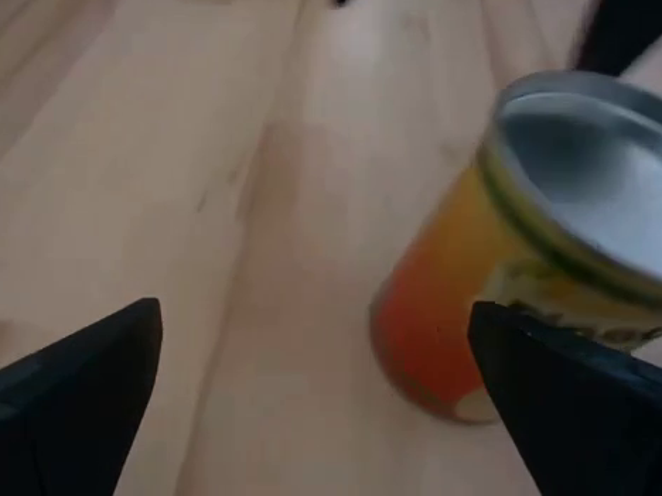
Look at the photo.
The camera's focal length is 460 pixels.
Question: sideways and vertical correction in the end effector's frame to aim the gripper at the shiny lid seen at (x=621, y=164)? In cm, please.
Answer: right: 7.4 cm; up: 3.6 cm

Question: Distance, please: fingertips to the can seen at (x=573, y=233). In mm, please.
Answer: 57 mm

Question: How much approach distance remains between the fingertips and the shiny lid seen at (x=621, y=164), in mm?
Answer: 16 mm

